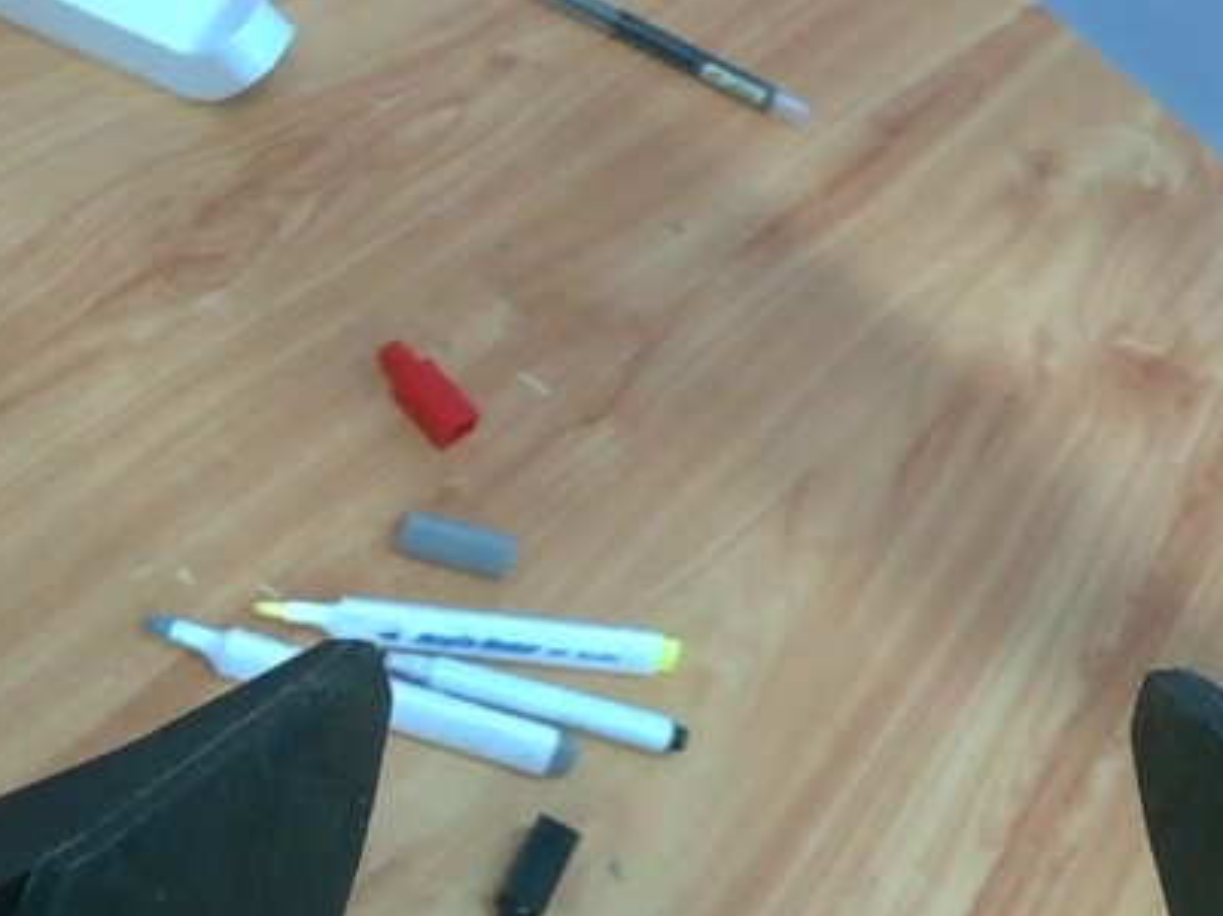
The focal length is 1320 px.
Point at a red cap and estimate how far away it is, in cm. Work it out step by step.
Pixel: (436, 403)
Edges: (380, 349), (464, 433)
Apparent span = √((464 - 380)² + (433 - 349)²) = 119 px
Physical span ≈ 3.5 cm
Distance = focal length × physical span / apparent span = 1320 × 3.5 / 119 = 38.8 cm
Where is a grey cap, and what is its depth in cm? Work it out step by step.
Pixel: (454, 543)
Edges: (398, 530), (513, 560)
Apparent span = √((513 - 398)² + (560 - 530)²) = 119 px
Physical span ≈ 3.2 cm
Distance = focal length × physical span / apparent span = 1320 × 3.2 / 119 = 35.5 cm
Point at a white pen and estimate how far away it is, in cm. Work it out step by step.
Pixel: (570, 640)
Edges: (253, 610), (680, 656)
Apparent span = √((680 - 253)² + (656 - 610)²) = 429 px
Physical span ≈ 11.3 cm
Distance = focal length × physical span / apparent span = 1320 × 11.3 / 429 = 34.8 cm
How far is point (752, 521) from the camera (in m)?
0.41
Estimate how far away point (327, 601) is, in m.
0.35
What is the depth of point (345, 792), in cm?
13.8
